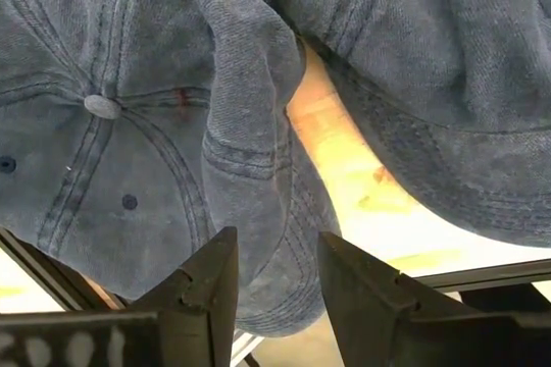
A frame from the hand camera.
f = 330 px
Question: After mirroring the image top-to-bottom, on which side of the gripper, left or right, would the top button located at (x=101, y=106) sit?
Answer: left

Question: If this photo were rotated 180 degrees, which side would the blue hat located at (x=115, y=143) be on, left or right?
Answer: right

